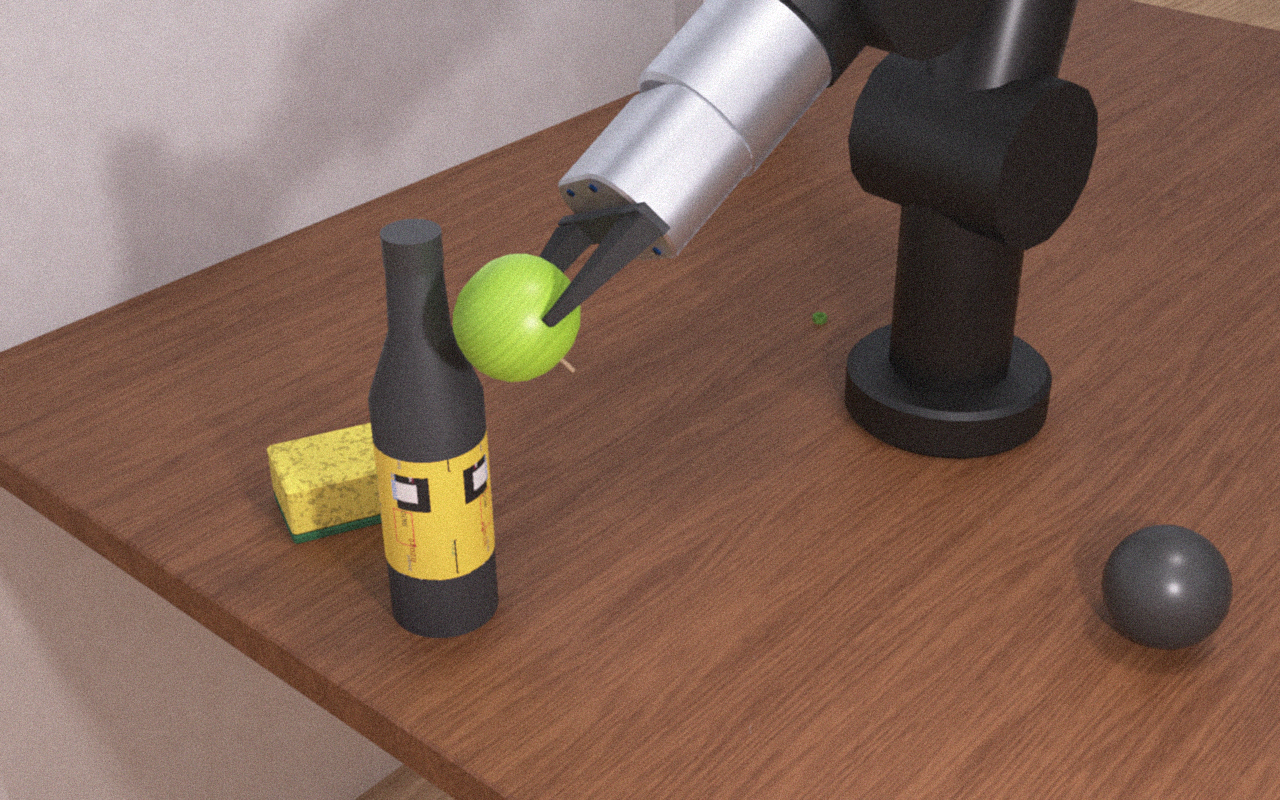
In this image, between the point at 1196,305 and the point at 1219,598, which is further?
the point at 1196,305

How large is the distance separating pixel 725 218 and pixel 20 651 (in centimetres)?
67.1

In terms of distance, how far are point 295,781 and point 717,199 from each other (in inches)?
39.56

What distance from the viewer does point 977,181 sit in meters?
0.91

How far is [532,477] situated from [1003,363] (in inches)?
12.33

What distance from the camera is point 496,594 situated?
88.3cm

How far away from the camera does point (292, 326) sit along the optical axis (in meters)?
1.18

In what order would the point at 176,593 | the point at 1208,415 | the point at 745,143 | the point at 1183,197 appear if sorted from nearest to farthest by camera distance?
the point at 745,143 → the point at 176,593 → the point at 1208,415 → the point at 1183,197

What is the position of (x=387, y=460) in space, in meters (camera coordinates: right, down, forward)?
(-0.130, 0.031, 0.813)

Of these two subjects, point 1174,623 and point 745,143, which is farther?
point 1174,623

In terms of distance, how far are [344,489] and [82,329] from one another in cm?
35.7

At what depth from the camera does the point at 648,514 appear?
96.4cm

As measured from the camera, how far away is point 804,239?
1.30 meters

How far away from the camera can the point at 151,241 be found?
3.989 feet

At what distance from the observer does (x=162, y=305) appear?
1.21 meters

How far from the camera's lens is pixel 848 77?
1.63m

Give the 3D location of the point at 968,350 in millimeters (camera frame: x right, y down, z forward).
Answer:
(208, -31, 1000)
